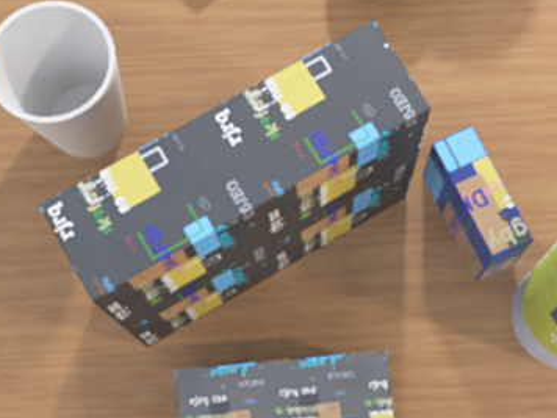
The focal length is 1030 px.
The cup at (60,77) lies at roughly 72.9 cm from the camera.
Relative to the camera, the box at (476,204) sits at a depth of 64.3 cm.
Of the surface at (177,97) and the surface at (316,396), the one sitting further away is the surface at (177,97).
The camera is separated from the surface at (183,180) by 54.7 cm.
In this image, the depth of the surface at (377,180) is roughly 63.1 cm.
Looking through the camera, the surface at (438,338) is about 69.2 cm away.
